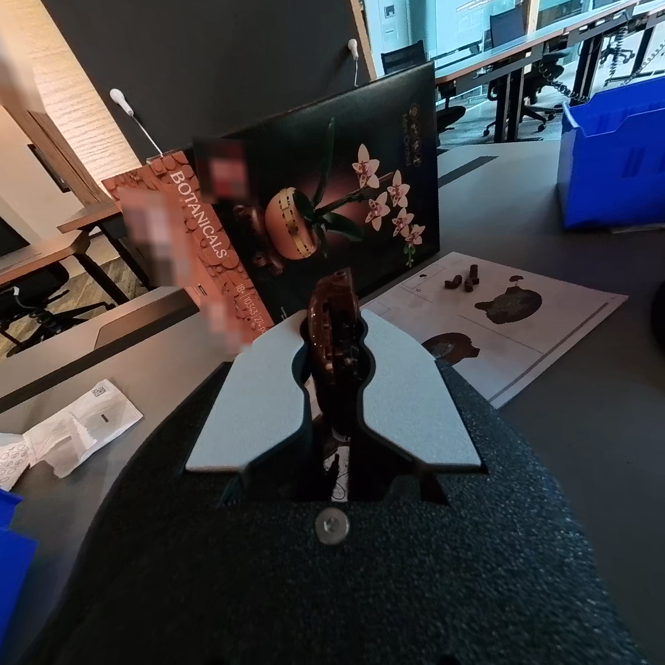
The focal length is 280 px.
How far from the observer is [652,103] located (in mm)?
350

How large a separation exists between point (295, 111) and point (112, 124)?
182 millimetres

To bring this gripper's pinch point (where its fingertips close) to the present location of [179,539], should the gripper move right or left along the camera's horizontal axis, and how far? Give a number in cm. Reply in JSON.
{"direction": "left", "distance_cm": 2.7}

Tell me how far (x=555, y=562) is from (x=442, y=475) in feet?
0.069

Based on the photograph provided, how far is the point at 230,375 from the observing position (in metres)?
0.089

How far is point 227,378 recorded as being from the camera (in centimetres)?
8.8

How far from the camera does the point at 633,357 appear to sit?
0.193 meters

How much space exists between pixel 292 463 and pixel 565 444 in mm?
178

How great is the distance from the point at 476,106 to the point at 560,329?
18.982 feet

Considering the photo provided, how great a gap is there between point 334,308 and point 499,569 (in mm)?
87

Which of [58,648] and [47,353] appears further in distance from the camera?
[47,353]

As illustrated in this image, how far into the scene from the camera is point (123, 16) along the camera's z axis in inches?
9.59

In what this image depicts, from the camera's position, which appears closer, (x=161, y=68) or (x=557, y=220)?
(x=161, y=68)

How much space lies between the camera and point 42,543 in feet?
0.683

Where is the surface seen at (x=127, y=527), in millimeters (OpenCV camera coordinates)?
(-39, 37, 54)

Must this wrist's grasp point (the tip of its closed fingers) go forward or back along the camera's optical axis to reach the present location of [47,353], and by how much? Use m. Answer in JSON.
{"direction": "forward", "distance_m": 0.318}

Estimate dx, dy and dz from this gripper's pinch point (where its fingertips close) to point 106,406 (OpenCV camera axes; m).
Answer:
(-0.244, 0.089, 0.157)

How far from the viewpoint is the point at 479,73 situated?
1990 mm

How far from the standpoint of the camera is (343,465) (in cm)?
19.0

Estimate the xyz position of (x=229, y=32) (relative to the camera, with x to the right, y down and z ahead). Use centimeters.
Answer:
(-10.1, -29.6, 27.5)

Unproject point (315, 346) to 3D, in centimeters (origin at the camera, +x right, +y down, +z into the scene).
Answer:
(-0.6, 0.5, 10.4)

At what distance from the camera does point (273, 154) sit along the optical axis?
0.725 ft

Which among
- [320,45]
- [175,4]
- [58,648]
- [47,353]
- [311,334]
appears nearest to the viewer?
[58,648]

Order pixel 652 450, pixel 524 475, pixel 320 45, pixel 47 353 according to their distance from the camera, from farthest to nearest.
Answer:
pixel 47 353 > pixel 320 45 > pixel 652 450 > pixel 524 475

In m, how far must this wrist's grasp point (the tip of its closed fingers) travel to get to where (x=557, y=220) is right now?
0.374

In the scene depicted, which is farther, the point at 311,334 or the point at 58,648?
the point at 311,334

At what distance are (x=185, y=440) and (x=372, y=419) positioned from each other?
4.8 centimetres
